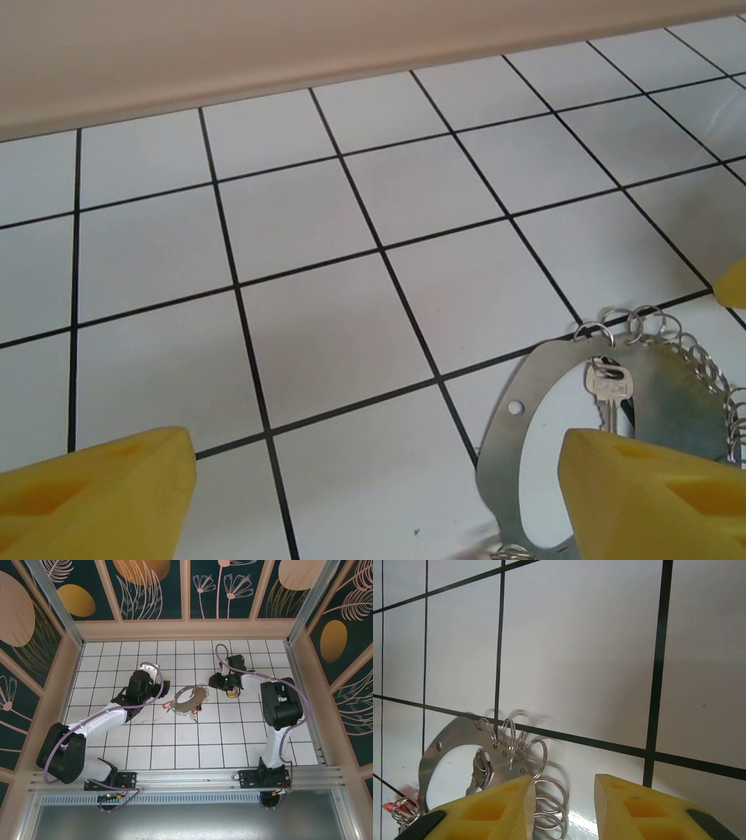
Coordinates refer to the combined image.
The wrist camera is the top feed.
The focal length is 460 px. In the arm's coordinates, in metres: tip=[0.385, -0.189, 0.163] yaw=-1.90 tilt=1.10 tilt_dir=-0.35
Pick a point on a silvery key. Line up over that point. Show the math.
Silvery key: pixel (606, 387)
Spot straight below the gripper: (361, 547)
Error right in the image ~ 0.141 m
Error up in the image ~ 0.080 m
Image right, in the arm's axes = (cos(yaw), sin(yaw)) = (cos(-1.90), sin(-1.90)) = (-0.323, -0.946)
Image up, in the arm's axes = (-sin(yaw), cos(yaw)) = (0.946, -0.323)
Move = error right * image right + error up * image up = 0.141 * (-0.323, -0.946) + 0.080 * (0.946, -0.323) = (0.030, -0.159) m
Target = tip + move = (0.385, -0.189) + (0.030, -0.159) = (0.415, -0.348) m
Distance to move = sqrt(0.030**2 + (-0.159)**2) = 0.162 m
Lined up before moving (within 0.02 m)? 0.162 >= 0.02, so no
